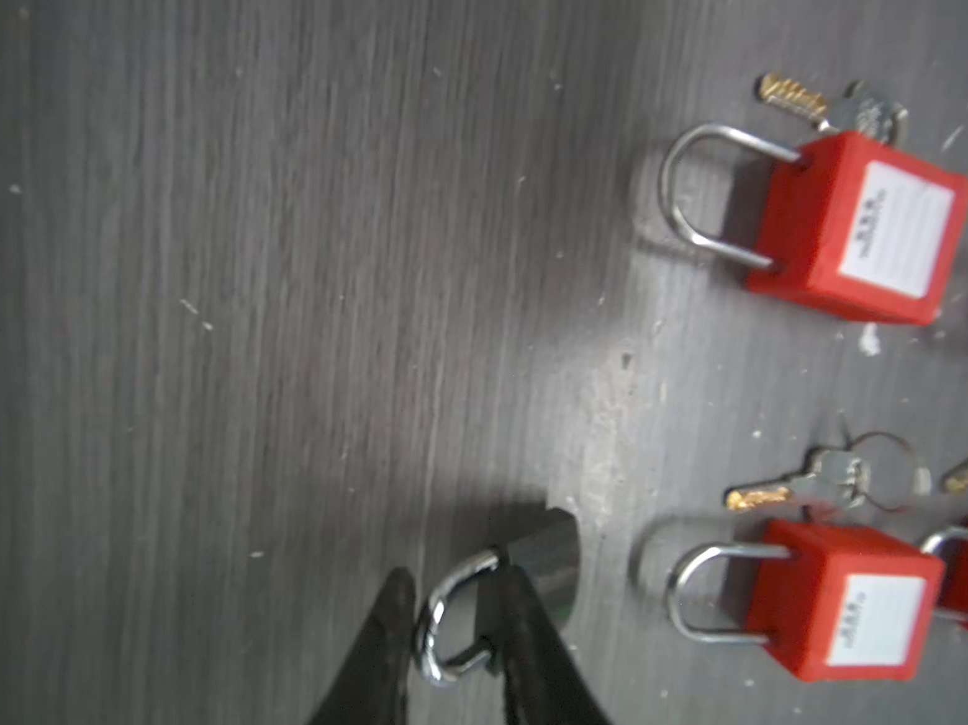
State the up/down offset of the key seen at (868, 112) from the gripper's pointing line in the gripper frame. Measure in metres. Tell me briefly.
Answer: It's 0.093 m up.
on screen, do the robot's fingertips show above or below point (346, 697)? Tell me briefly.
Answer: The robot's fingertips appear above point (346, 697) in the frame.
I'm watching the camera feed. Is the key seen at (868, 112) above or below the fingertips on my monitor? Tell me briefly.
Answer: In the shot, the key seen at (868, 112) is above the fingertips.
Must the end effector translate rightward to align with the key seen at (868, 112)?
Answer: Yes.
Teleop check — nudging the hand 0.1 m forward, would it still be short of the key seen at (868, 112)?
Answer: No.
